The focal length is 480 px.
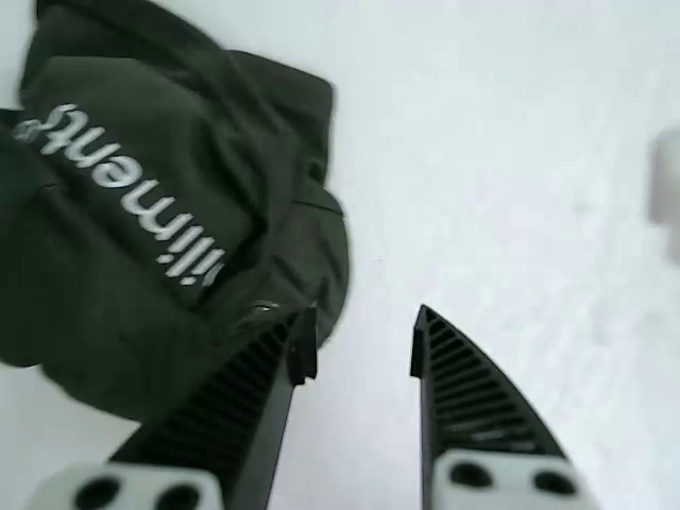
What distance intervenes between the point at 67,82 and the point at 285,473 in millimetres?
193

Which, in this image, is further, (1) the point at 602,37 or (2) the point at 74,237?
(1) the point at 602,37

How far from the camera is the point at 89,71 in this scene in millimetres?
184

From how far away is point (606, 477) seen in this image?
0.208 metres

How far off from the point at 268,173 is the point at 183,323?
65 mm

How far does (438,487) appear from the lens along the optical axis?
0.236 ft

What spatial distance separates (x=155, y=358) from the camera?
17.3 centimetres

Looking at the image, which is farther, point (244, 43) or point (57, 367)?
point (244, 43)

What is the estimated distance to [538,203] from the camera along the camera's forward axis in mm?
200

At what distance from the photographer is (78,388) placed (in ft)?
0.553

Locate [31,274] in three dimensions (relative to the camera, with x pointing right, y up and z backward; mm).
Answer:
(-103, -7, -161)

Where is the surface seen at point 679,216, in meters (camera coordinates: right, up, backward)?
(0.136, 0.015, -0.192)

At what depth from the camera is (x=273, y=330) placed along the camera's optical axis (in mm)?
123

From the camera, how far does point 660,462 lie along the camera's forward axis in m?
0.204

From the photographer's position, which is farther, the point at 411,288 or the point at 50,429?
the point at 50,429

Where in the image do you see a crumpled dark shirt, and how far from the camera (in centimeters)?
[150,234], 16.8 centimeters

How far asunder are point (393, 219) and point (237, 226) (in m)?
0.068

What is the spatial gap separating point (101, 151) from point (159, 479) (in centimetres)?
13.4
